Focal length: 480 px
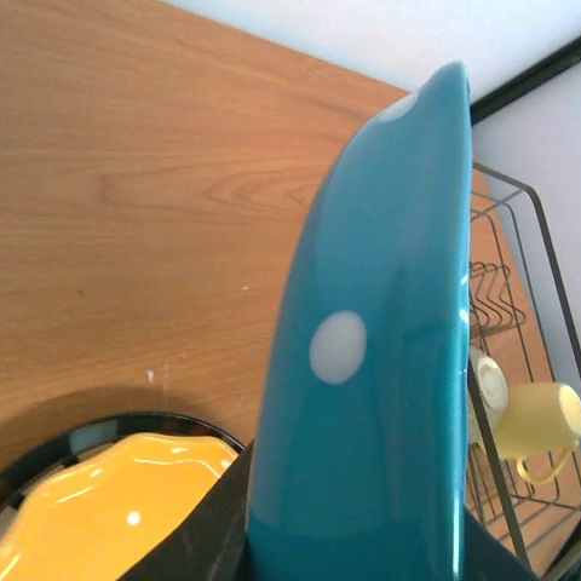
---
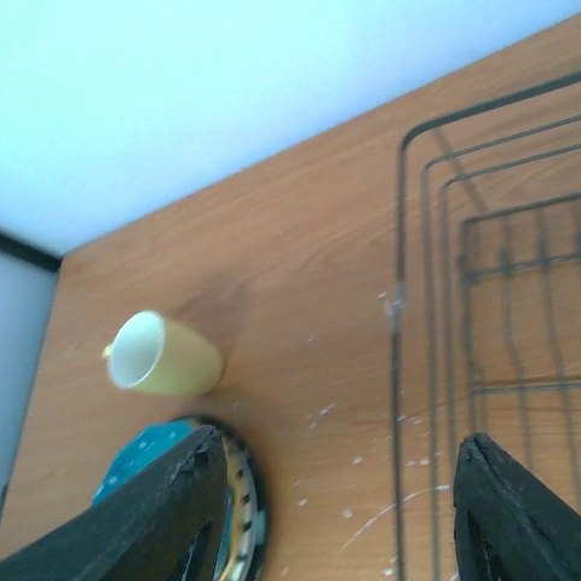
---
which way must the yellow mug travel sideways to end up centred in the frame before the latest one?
left
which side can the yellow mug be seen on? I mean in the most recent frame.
left
